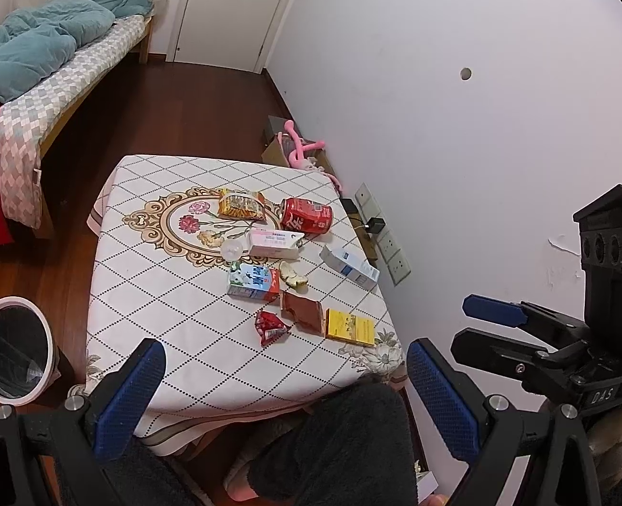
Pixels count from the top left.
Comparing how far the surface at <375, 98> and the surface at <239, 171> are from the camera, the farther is the surface at <375, 98>.
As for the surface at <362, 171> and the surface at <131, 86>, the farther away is the surface at <131, 86>.
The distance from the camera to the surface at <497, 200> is 0.656 m.
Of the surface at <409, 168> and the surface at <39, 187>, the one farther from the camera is the surface at <409, 168>.
